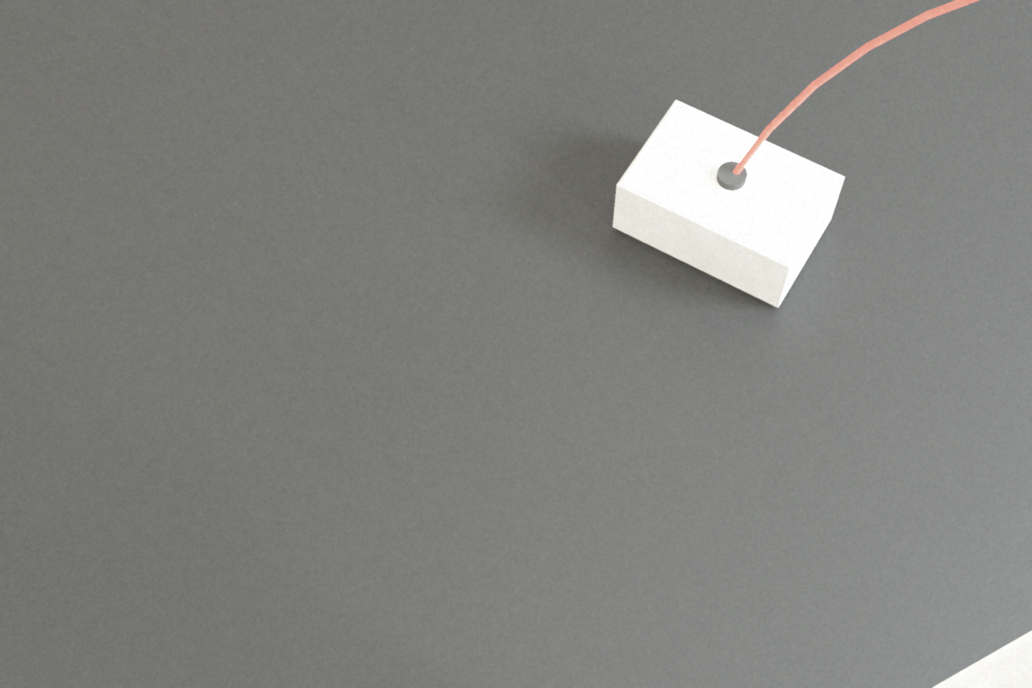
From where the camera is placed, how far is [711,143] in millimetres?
780

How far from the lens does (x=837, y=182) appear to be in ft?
2.52

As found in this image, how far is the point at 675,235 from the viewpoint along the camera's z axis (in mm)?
777

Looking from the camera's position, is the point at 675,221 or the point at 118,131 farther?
the point at 118,131

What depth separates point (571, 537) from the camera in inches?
28.20

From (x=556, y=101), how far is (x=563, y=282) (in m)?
0.13

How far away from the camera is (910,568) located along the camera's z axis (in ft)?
2.32

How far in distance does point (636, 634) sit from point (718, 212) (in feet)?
0.75

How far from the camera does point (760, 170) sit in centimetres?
77.1

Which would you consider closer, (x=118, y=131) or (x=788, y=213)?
(x=788, y=213)

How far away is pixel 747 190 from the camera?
0.77m

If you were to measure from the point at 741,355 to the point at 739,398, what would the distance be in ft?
0.09

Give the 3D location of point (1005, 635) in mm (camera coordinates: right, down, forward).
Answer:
(238, 142, 690)

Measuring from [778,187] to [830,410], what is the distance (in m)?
0.12

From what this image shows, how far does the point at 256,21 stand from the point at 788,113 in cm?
34.8

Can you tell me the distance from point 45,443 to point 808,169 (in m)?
0.43

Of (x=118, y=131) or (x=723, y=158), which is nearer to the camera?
(x=723, y=158)

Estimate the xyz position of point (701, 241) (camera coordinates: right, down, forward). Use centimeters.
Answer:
(10.0, -5.6, 76.8)

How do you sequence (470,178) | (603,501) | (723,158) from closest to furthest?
1. (603,501)
2. (723,158)
3. (470,178)

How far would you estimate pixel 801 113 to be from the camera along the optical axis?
0.85 meters

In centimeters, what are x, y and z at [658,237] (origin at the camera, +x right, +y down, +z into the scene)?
(7.9, -5.9, 78.8)

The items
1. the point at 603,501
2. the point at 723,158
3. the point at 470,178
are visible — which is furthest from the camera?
the point at 470,178

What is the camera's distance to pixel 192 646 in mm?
690
